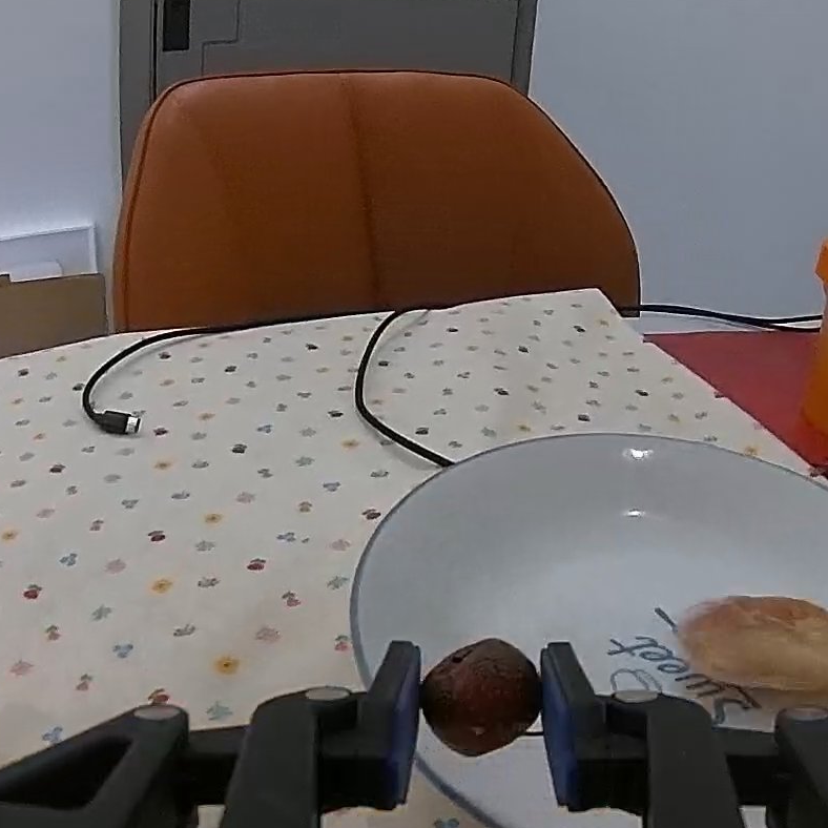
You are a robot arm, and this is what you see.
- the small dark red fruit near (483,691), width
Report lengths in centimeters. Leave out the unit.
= 2.1
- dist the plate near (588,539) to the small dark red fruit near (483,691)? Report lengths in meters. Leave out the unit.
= 0.172
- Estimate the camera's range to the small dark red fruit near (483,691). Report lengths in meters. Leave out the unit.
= 0.132
